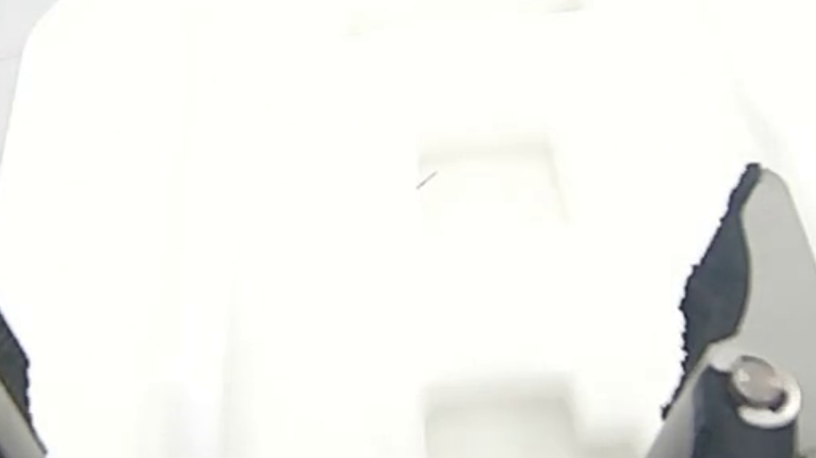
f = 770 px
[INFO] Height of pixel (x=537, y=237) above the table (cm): 3
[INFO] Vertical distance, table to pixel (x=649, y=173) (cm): 4
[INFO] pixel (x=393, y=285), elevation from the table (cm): 4
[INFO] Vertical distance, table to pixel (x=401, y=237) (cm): 4
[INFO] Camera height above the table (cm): 24
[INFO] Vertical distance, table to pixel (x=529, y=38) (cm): 3
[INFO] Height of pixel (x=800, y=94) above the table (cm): 0
